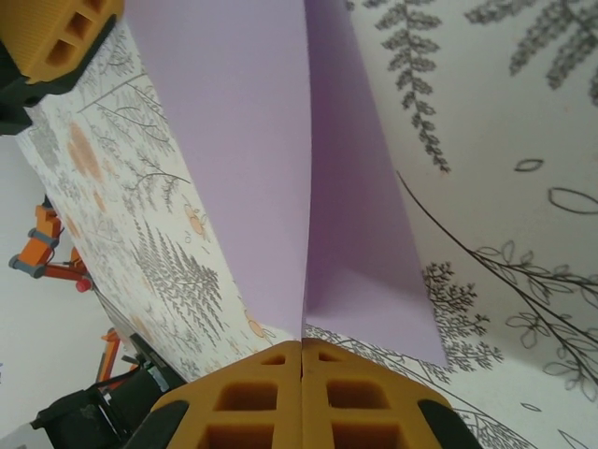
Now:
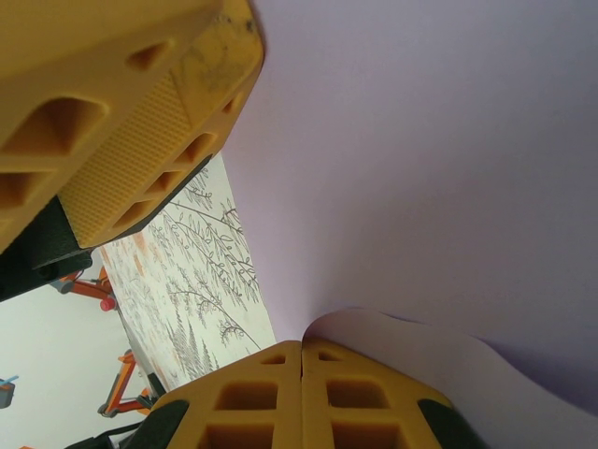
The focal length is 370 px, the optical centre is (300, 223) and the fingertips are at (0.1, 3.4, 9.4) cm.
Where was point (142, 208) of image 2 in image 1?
[68, 54]
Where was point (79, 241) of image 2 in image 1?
[19, 67]
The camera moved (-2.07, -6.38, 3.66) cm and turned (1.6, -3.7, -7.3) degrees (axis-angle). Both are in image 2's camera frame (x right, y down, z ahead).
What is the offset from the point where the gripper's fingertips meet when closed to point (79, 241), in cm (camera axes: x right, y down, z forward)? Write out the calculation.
Same point in image 1: (19, 67)
Lens distortion: small
Without the rotation = (19, 67) rotated by (-1.6, 3.7, 7.3) degrees = (78, 54)
Disparity in y = 54 - 241 = -187 px
Pixels from centre = 54 - 223 = -169 px
Depth = (focal length · move down - pixels from centre · move ahead) / disparity = (370 · (-6.38) - (-169) · 3.66) / (-187) = (-2360.6 - (-618.54)) / (-187) = -1742.06 / (-187) = 9.3 cm
Right of the camera = (x - centre x) · depth / focal length = (79 - 300) · 9.3 / 370 = -5.6 cm
Down from the camera = (y - centre y) · depth / focal length = (241 - 223) · 9.3 / 370 = 0.5 cm
Offset = (right, down, depth) - fingertips = (-5.6, 0.5, 9.3) - (0.1, 3.4, 9.4) = (-5.7, -2.9, -0.1) cm
Between the fingers? no
